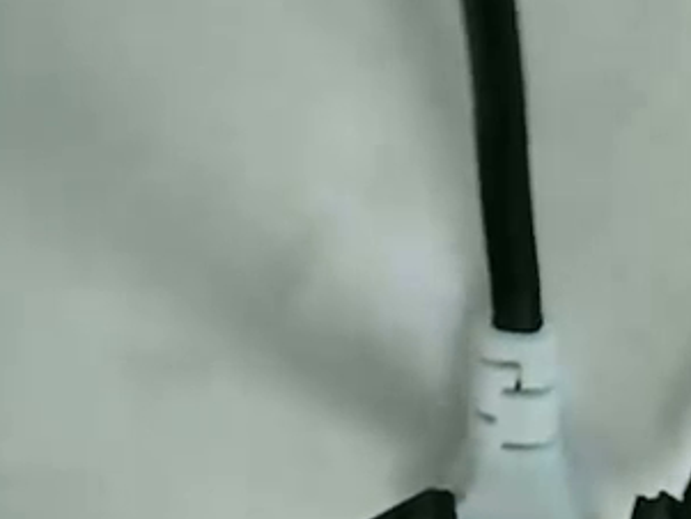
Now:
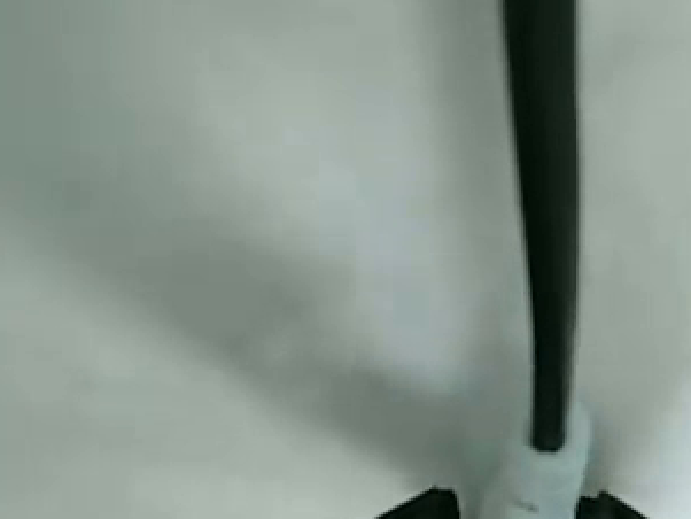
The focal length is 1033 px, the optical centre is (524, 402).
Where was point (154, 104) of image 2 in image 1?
[48, 231]
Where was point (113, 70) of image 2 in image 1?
[18, 205]
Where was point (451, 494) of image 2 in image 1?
on the gripper
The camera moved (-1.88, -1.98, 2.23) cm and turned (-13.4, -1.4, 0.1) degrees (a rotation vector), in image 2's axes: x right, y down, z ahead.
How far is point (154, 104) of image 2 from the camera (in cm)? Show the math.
Match in image 1: (48, 231)
Lens distortion: small
Corrected for the turn = (48, 231) rotated by (13.4, 1.4, -0.1) degrees = (46, -28)
Parallax in y = -28 - 104 = -132 px
Pixels from centre = -28 - 402 = -430 px
Depth = (focal length * move down - pixels from centre * move ahead) / parallax = (1033 * (-1.98) - (-430) * 2.23) / (-132) = (-2045.34 - (-958.9)) / (-132) = -1086.44 / (-132) = 8.2 cm
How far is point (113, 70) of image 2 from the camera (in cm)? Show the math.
Match in image 1: (18, 205)
Lens distortion: small
Corrected for the turn = (18, 205) rotated by (13.4, 1.4, -0.1) degrees = (11, -57)
Parallax in y = -57 - 70 = -127 px
Pixels from centre = -57 - 402 = -459 px
Depth = (focal length * move down - pixels from centre * move ahead) / parallax = (1033 * (-1.98) - (-459) * 2.23) / (-127) = (-2045.34 - (-1023.57)) / (-127) = -1021.77 / (-127) = 8.0 cm
